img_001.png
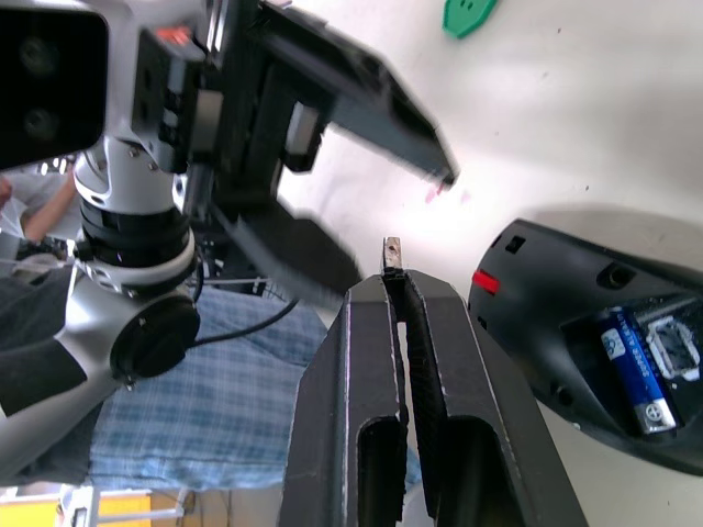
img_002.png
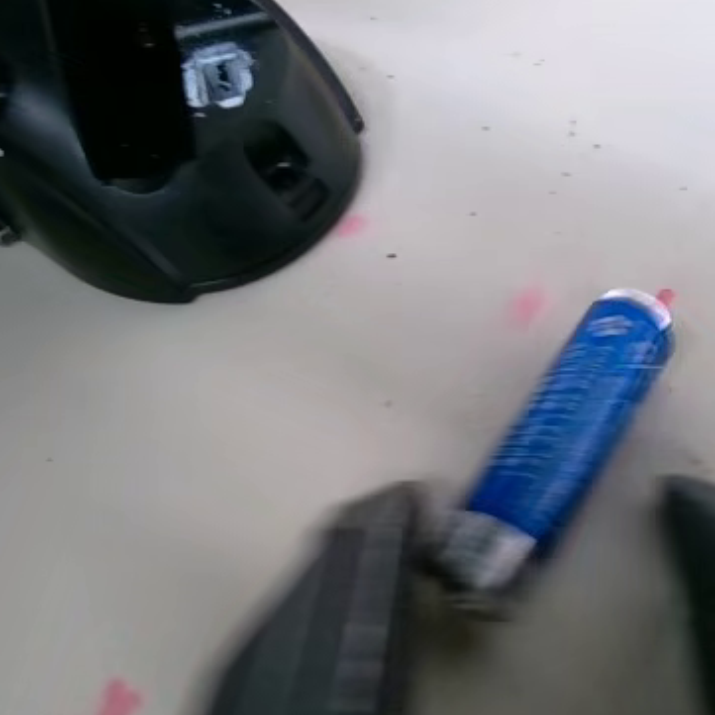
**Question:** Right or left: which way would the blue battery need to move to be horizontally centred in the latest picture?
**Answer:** Left.

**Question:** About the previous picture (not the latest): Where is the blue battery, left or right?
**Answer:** Right.

